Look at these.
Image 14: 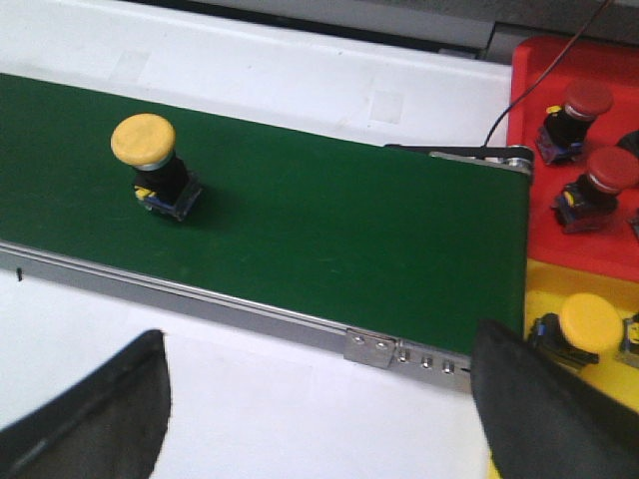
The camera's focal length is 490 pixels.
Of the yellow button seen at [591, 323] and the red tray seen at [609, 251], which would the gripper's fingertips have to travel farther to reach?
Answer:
The red tray.
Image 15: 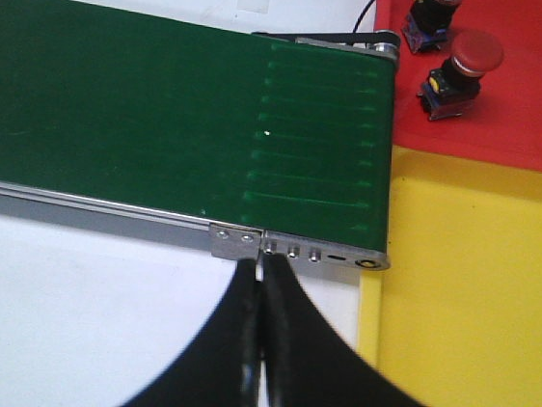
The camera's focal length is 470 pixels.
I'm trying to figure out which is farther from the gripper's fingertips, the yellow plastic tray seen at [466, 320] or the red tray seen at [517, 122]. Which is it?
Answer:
The red tray.
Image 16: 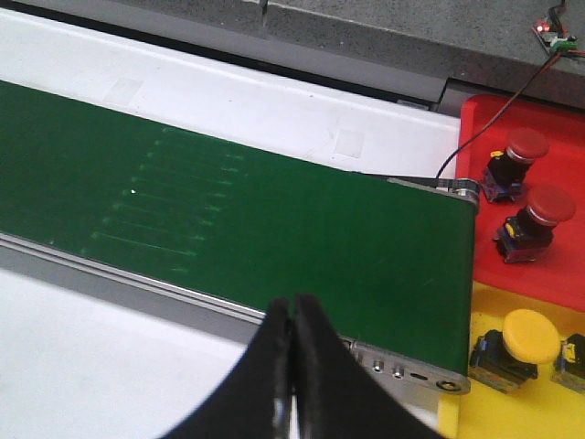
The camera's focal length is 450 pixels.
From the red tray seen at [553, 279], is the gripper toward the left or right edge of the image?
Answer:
Left.
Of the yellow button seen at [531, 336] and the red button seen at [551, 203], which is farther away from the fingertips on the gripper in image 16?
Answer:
The red button.
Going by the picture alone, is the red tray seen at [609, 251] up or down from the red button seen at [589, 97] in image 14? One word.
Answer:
Down.
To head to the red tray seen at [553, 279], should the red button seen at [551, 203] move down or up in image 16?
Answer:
Down.
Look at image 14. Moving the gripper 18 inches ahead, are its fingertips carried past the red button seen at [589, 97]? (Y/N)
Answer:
Y.
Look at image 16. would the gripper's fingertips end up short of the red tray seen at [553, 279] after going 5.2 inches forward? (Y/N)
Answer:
Y.
